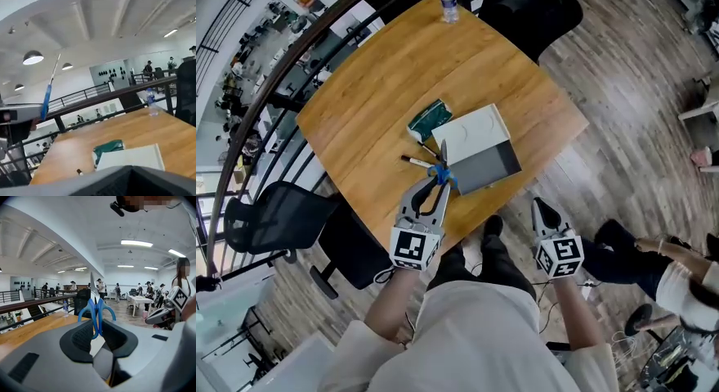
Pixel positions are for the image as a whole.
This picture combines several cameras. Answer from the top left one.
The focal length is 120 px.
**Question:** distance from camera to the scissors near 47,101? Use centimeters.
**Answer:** Close to 26.1cm.

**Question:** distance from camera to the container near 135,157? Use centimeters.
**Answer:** Close to 39.0cm.

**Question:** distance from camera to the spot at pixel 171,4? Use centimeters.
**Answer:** Close to 294.6cm.

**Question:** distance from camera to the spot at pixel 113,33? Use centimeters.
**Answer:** Close to 554.0cm.

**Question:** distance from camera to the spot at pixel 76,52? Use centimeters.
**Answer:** Close to 602.7cm.

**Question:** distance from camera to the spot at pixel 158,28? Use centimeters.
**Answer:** Close to 520.1cm.

